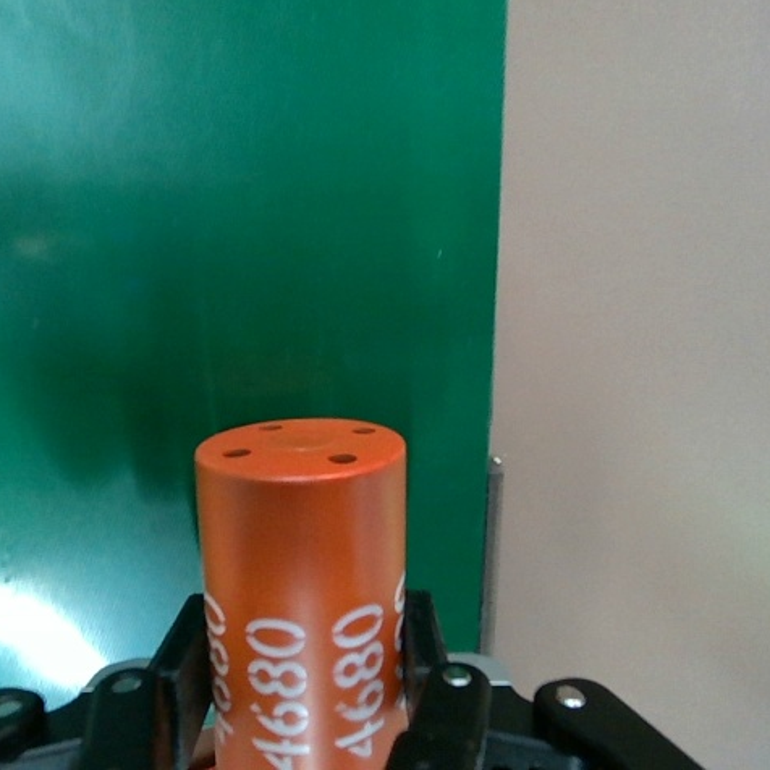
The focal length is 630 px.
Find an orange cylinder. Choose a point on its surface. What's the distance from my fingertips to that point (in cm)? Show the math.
Where the fingertips would meet: at (310, 625), depth ~ 16.4 cm
Orange cylinder: at (300, 495), depth ~ 11.3 cm
Ahead = object depth - fingertip depth = 11.3 - 16.4 = -5.1 cm
Right of the fingertips ~ 0.1 cm
Down from the fingertips ~ -4.3 cm
Straight-line distance = sqrt(ahead**2 + right**2 + down**2) = sqrt((-5.1)**2 + 0.1**2 + (-4.3)**2) = 6.7 cm
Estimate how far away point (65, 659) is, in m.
0.169
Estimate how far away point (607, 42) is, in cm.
23.2
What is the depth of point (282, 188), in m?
0.147
